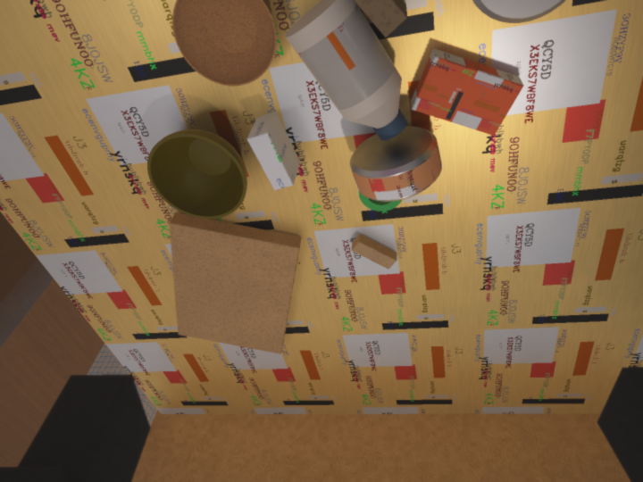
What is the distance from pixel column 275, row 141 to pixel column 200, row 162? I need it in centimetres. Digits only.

11

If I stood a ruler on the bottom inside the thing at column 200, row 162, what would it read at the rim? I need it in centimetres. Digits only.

5

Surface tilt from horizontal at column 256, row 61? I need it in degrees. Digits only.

44

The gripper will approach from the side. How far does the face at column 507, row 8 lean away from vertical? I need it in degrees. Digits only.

90

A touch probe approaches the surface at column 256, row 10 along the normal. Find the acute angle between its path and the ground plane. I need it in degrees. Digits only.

51

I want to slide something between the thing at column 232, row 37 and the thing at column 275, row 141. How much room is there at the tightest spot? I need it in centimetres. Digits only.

4

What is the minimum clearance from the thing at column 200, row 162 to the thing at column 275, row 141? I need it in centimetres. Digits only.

2

